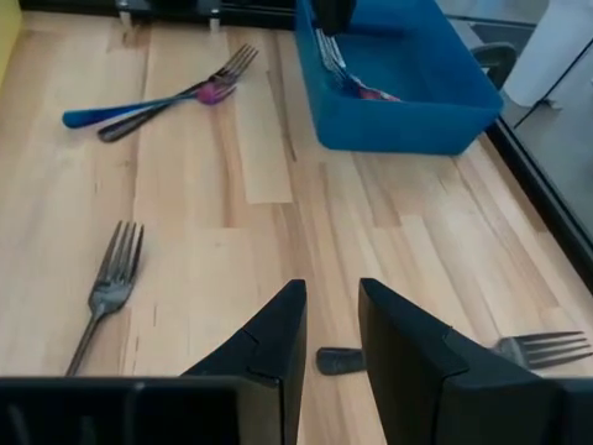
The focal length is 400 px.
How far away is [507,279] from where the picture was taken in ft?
1.129

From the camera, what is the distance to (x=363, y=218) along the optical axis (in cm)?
36.1

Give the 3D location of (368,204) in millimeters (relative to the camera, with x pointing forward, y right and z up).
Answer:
(373, 67, 17)

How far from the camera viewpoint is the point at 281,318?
78 millimetres

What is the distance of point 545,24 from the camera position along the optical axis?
1.959 meters

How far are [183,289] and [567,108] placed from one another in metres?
2.619

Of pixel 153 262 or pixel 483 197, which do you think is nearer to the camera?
pixel 153 262

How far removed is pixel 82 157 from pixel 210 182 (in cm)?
11.4

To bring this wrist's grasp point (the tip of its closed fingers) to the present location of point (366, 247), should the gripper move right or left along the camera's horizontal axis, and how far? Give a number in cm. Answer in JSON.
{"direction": "right", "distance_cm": 4.8}

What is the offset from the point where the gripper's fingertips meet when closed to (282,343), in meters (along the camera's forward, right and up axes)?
(-0.041, -0.014, -0.001)

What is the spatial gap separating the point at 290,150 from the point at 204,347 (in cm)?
21.4

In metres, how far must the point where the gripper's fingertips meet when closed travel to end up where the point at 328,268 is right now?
0.214

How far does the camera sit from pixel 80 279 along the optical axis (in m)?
0.280

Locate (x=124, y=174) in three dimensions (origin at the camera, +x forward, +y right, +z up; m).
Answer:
(0.347, -0.149, 0.041)

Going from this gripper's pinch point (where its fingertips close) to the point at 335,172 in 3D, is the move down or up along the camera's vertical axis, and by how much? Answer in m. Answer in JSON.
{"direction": "up", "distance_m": 0.068}

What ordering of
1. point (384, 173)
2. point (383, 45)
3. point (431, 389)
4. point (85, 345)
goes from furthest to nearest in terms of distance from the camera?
point (383, 45)
point (384, 173)
point (85, 345)
point (431, 389)

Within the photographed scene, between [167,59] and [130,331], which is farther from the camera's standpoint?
[167,59]

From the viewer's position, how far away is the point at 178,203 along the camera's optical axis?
13.25 inches

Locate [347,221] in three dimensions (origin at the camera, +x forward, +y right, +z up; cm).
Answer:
(35.5, 4.5, 0.1)

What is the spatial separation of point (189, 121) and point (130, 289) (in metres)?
0.192

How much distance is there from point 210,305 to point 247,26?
0.409 meters

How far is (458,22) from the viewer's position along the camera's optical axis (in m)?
2.706

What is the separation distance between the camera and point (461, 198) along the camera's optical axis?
0.399m

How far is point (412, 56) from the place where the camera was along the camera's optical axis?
55.8 cm

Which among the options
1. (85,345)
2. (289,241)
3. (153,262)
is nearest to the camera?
(85,345)

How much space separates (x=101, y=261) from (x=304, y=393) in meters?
0.173
